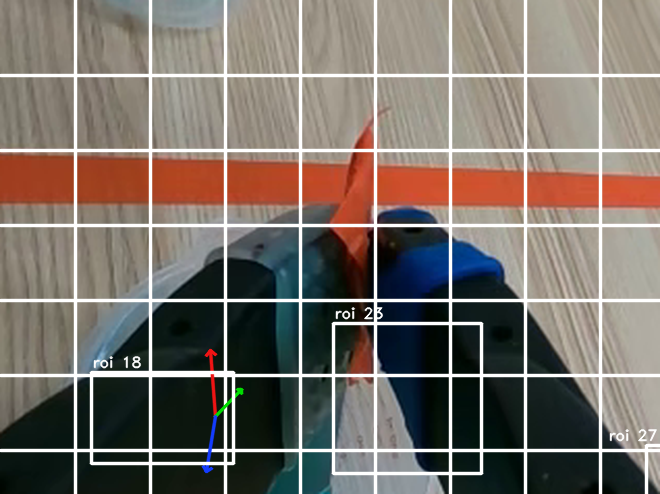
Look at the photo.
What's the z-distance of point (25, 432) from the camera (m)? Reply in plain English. 0.075 m.
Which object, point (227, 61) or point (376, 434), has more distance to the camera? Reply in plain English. Point (227, 61) is farther.
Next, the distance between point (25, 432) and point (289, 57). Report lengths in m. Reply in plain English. roughly 0.313 m
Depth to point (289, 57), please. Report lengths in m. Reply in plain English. It's roughly 0.371 m from the lens.
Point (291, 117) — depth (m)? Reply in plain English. It's 0.356 m away.
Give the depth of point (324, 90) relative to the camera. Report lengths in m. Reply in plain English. It's 0.370 m away.
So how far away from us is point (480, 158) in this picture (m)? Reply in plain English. It's 0.387 m away.
